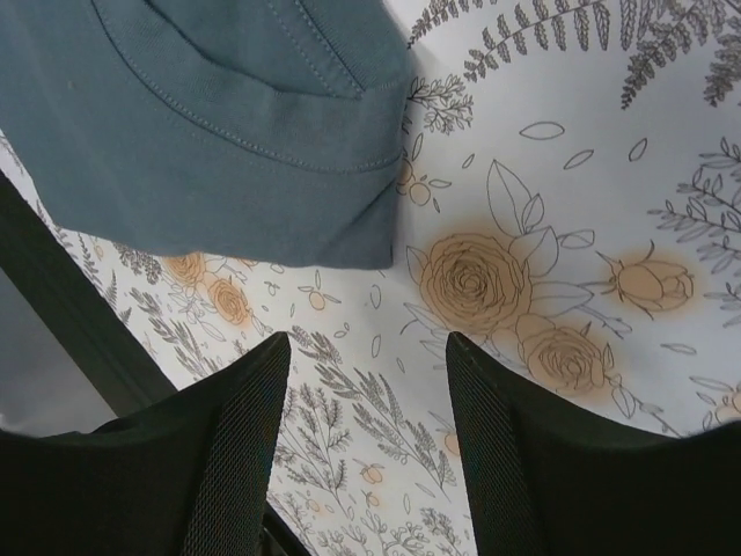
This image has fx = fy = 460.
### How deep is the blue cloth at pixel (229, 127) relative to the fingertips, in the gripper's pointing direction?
3 inches

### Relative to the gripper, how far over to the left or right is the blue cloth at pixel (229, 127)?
left 2 inches

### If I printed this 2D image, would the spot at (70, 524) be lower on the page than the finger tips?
yes

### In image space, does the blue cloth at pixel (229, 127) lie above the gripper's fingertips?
yes

